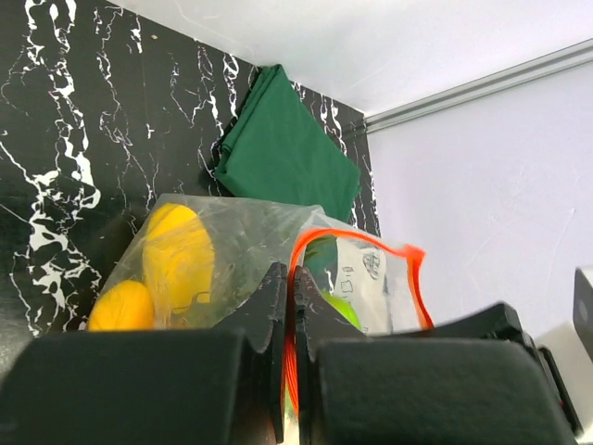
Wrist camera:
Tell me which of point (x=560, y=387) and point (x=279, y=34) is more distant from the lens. Point (x=279, y=34).
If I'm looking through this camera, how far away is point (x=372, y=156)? Approx. 81.4 centimetres.
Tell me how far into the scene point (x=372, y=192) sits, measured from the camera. Approx. 76.5 centimetres.
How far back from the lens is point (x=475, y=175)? Approx. 69.8 centimetres.
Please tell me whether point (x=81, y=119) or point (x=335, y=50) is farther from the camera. Point (x=335, y=50).
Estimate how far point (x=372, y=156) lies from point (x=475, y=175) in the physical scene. Approx. 22.1 centimetres.
